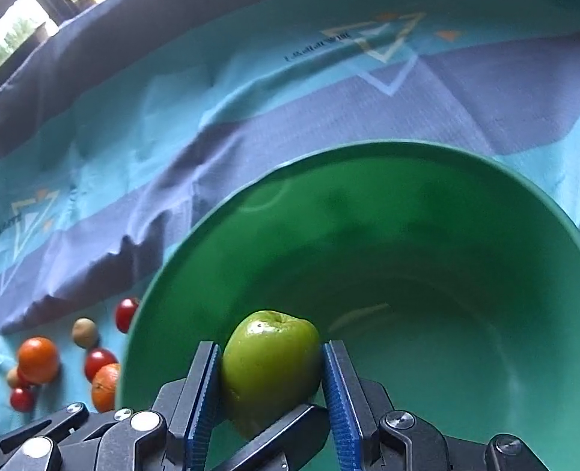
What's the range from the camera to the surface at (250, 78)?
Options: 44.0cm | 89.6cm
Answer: 44.0cm
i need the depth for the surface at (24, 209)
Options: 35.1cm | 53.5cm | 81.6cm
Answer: 53.5cm
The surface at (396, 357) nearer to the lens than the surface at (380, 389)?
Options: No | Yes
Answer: No
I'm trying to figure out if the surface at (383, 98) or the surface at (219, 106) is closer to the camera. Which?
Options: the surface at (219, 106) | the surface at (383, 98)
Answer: the surface at (383, 98)
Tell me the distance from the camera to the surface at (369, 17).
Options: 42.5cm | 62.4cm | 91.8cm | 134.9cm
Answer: 42.5cm
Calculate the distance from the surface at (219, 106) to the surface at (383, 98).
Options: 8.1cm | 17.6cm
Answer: 17.6cm
